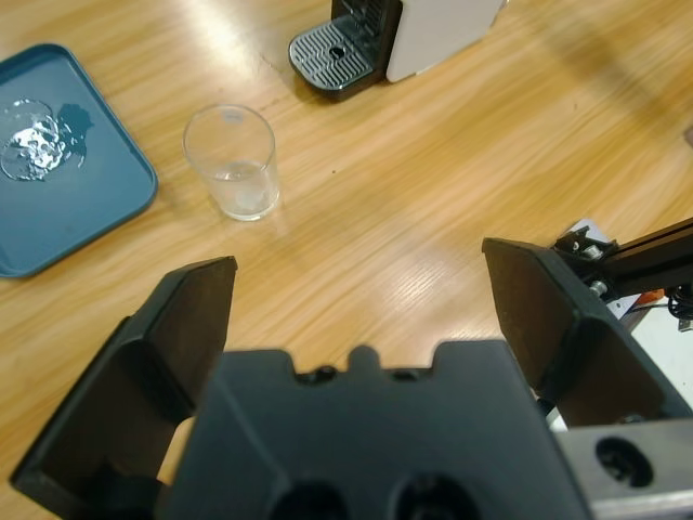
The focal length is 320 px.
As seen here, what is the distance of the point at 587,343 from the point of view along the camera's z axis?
0.244ft

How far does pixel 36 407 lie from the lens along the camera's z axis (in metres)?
0.27

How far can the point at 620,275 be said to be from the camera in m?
0.31

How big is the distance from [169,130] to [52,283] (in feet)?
0.62

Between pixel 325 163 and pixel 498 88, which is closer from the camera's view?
pixel 325 163

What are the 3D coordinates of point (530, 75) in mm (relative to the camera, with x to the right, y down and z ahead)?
(239, -279, 433)

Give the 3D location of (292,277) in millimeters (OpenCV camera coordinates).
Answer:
(-62, -3, 325)

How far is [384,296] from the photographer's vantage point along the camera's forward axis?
0.33 metres

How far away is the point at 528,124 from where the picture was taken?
414mm

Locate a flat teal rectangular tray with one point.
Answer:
(88,207)

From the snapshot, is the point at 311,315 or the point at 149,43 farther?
the point at 149,43

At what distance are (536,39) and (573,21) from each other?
0.09 meters

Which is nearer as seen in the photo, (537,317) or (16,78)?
(537,317)

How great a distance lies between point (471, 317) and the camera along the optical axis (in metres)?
0.34

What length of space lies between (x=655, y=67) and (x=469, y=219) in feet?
1.45

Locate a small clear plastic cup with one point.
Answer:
[233, 163]

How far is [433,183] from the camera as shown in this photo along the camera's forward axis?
37.4cm

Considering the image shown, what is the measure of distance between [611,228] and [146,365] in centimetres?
49.3

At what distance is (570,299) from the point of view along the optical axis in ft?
0.25
